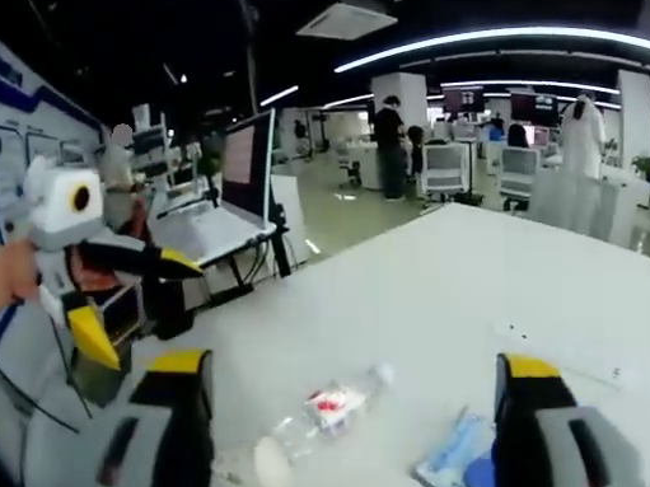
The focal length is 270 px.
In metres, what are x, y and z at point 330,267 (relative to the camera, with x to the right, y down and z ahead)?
(0.013, 0.061, 0.671)

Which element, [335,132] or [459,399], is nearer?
[459,399]

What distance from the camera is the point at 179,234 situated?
64.0 cm

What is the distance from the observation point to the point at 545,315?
0.35m

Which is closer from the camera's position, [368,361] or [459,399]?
[459,399]

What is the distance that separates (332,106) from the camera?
526.5cm

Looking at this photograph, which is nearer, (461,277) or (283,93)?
(461,277)

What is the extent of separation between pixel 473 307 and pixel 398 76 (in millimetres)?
5544

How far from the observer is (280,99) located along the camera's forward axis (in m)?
5.02

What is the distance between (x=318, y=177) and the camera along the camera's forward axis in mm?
5182

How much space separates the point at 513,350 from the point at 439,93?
6.24m

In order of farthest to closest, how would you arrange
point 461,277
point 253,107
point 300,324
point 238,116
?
point 238,116 → point 253,107 → point 461,277 → point 300,324

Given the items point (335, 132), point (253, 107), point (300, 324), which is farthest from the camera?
point (335, 132)

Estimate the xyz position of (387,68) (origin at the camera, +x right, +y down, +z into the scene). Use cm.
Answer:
(124.7, -375.8, 468.5)

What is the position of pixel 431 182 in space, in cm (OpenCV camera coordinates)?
(114.0, -65.9, 264.9)

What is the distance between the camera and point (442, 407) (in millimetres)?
274

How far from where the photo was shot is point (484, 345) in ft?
1.15

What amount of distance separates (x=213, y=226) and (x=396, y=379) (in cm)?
54.0

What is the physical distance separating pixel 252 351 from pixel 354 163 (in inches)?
177.74

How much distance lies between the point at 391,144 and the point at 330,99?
2626 millimetres

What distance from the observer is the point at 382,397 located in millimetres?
313

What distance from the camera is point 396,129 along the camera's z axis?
3298mm

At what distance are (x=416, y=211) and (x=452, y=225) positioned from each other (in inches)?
96.42
